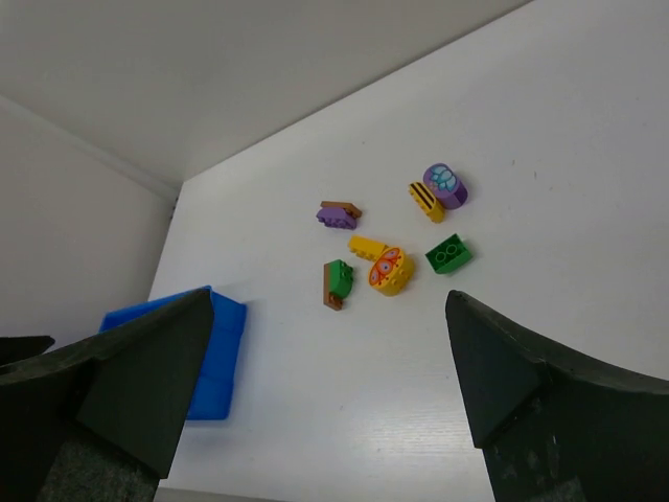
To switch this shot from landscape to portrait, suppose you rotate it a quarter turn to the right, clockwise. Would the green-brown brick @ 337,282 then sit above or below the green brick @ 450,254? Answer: above
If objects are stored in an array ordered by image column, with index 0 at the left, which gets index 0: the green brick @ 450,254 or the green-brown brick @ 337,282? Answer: the green-brown brick
